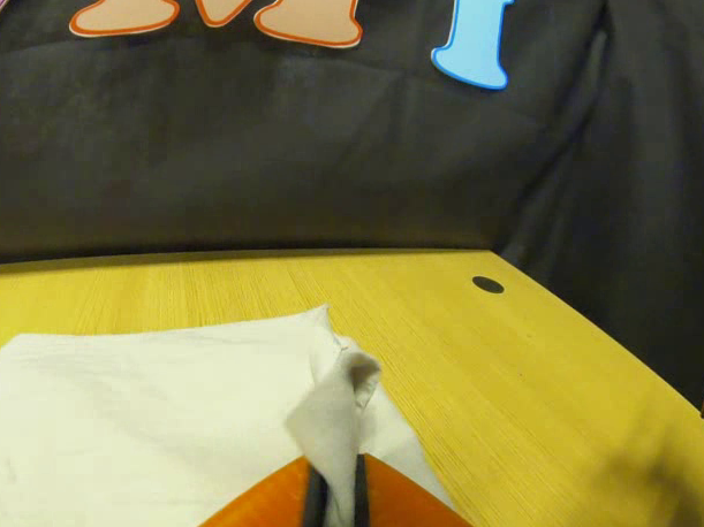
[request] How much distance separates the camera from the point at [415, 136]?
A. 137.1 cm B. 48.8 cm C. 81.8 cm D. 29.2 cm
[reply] B
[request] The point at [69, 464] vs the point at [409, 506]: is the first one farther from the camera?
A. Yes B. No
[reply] A
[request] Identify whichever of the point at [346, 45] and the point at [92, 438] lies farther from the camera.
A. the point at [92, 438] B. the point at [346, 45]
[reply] B
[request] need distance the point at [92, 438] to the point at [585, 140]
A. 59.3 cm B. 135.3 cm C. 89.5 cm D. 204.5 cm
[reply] C
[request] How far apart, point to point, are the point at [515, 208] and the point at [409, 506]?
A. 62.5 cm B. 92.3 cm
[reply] A
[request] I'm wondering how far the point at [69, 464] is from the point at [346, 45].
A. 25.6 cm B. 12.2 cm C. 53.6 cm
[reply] C
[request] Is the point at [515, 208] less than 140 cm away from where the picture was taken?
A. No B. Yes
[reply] B
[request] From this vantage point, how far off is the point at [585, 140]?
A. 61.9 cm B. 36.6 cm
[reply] A
